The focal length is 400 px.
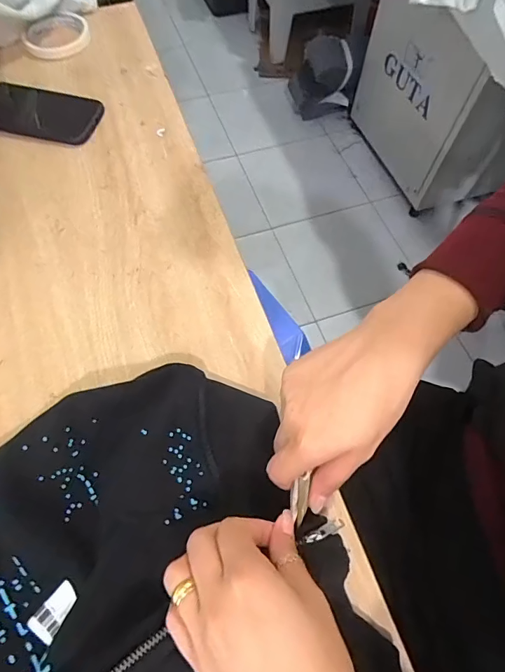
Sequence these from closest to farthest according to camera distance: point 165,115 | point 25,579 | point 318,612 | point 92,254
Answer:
point 318,612 → point 25,579 → point 92,254 → point 165,115

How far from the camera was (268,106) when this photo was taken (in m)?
1.741

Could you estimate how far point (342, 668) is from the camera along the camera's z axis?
187 mm

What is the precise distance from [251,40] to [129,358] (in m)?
2.167

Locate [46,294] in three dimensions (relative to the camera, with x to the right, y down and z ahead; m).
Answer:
(-0.202, -0.041, 0.390)

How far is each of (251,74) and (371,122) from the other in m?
0.724

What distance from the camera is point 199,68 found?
181.5 cm

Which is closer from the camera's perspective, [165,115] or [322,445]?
[322,445]

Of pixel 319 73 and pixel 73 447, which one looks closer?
pixel 73 447

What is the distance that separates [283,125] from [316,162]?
0.925 feet

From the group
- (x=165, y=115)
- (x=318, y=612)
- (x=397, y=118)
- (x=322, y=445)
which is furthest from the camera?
(x=397, y=118)

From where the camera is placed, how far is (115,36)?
56.6 cm

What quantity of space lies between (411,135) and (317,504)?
119.3 cm

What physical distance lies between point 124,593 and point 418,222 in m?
1.489

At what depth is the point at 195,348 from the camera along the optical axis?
370 millimetres

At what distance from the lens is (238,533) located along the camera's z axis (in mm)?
233

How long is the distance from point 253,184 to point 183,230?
1232 mm

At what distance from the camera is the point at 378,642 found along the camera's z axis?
270mm

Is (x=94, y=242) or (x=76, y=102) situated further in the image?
(x=76, y=102)

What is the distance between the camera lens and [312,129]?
5.479 ft

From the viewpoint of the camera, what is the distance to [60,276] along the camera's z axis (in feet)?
1.307

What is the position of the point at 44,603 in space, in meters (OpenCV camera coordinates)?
(-0.142, 0.182, 0.274)

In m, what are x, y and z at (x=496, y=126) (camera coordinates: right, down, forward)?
(0.701, -0.604, 1.140)
